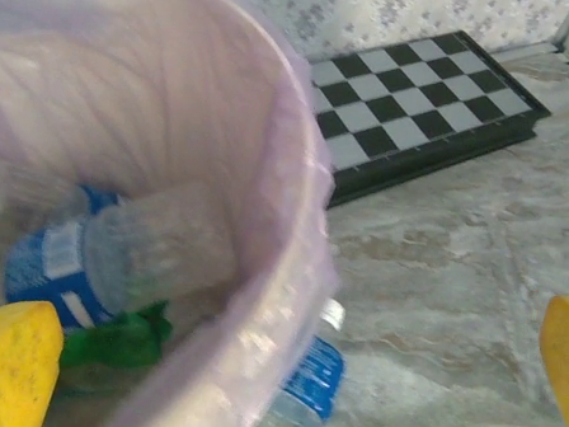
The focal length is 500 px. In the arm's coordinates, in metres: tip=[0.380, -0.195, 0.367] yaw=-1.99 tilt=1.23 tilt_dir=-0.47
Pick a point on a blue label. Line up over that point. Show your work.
Blue label: pixel (46, 261)
Where the gripper would land: below the picture
Error right in the picture ~ -0.119 m
Error up in the picture ~ 0.105 m
Picture right, in the arm's axes = (cos(yaw), sin(yaw)) = (cos(-1.99), sin(-1.99)) = (-0.407, -0.913)
Picture up, in the arm's axes = (-sin(yaw), cos(yaw)) = (0.913, -0.407)
Move = error right * picture right + error up * picture up = -0.119 * (-0.407, -0.913) + 0.105 * (0.913, -0.407) = (0.144, 0.066) m
New position = tip + move = (0.380, -0.195) + (0.144, 0.066) = (0.524, -0.129) m
Length of the move = sqrt(0.144**2 + 0.066**2) = 0.158 m
Already lined up (within 0.02 m)? 0.158 >= 0.02, so no
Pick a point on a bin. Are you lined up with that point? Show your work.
Bin: pixel (97, 66)
Where the gripper would land: below the picture
Error right in the picture ~ -0.111 m
Error up in the picture ~ 0.209 m
Picture right, in the arm's axes = (cos(yaw), sin(yaw)) = (cos(-1.99), sin(-1.99)) = (-0.407, -0.913)
Picture up, in the arm's axes = (-sin(yaw), cos(yaw)) = (0.913, -0.407)
Move = error right * picture right + error up * picture up = -0.111 * (-0.407, -0.913) + 0.209 * (0.913, -0.407) = (0.236, 0.016) m
New position = tip + move = (0.380, -0.195) + (0.236, 0.016) = (0.616, -0.179) m
Length of the move = sqrt(0.236**2 + 0.016**2) = 0.237 m
Lined up (within 0.02 m)? 0.237 >= 0.02, so no
